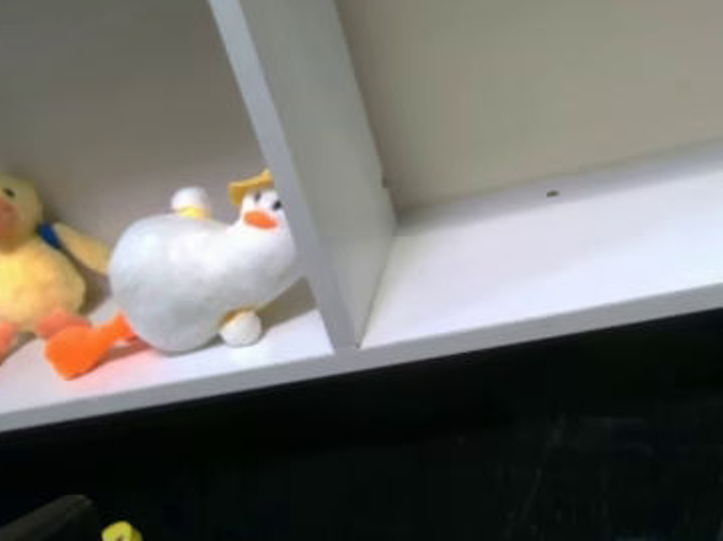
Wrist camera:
**Question:** L/R offset to the yellow plush duck at (1, 267) from the tips? (Unit: centimeters) A rough figure will do. Write numbers in words.
**Answer:** twenty-eight centimetres to the left

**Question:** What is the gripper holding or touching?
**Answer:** The gripper doesn't appear to be holding or touching anything.

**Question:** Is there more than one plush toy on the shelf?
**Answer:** Yes, there is.

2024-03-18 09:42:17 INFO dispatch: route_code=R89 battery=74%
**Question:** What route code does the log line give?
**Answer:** The route code in the log line is R89.

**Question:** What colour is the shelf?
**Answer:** White

